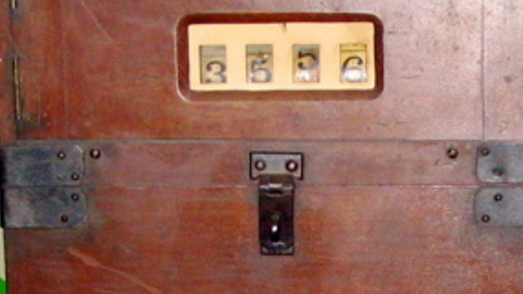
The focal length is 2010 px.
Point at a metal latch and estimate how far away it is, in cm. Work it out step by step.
Location: (276, 197)
Endpoints: (276, 151), (276, 252)
Size in pixels = 252 - 151 = 101 px
Actual size ~ 5.7 cm
Distance = focal length * actual size / size in pixels = 2010 * 5.7 / 101 = 113.4 cm
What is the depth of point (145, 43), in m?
1.126
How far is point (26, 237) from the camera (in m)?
1.142
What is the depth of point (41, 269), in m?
1.147
